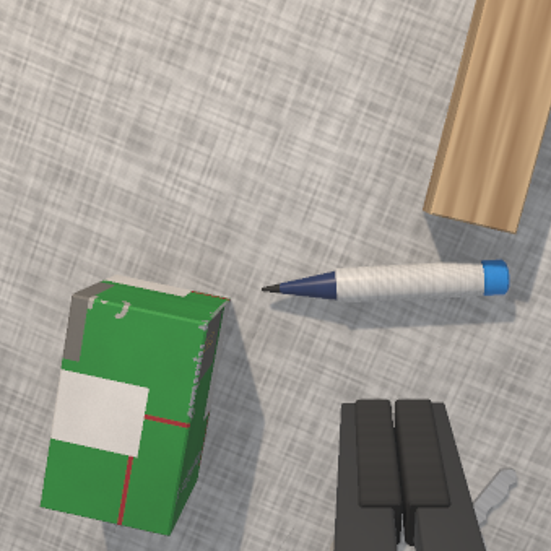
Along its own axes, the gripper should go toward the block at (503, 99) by 1.7 in right and 1.6 in up.
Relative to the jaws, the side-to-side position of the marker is 0.5 in right.
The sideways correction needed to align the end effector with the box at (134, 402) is 3.1 in left.
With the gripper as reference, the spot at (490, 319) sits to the right.
